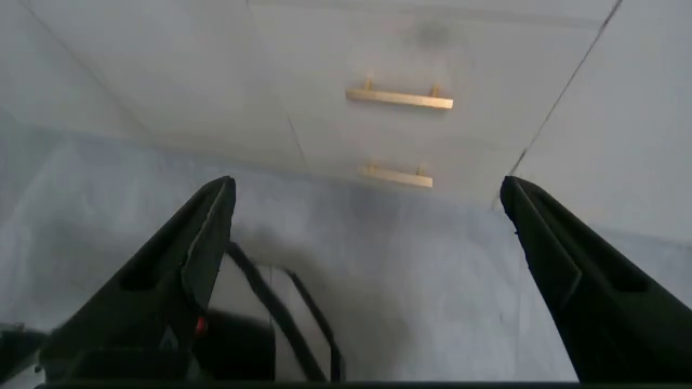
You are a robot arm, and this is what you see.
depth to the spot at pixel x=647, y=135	45.5 centimeters.
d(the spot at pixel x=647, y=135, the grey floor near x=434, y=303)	47.2 centimeters.
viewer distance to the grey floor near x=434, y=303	75.1 centimeters.
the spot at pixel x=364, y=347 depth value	75.7 centimeters.
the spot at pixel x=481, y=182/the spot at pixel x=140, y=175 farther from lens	The spot at pixel x=140, y=175.
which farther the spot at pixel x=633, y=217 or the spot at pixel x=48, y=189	The spot at pixel x=48, y=189.
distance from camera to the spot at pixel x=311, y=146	67.7 centimeters.
